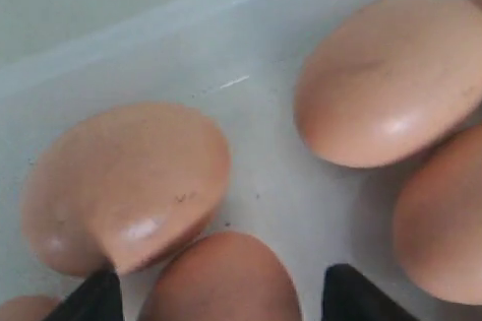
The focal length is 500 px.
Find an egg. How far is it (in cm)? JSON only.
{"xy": [407, 66], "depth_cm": 12.7}
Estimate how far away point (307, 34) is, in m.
0.172
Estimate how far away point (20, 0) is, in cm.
17.4
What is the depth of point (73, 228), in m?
0.119
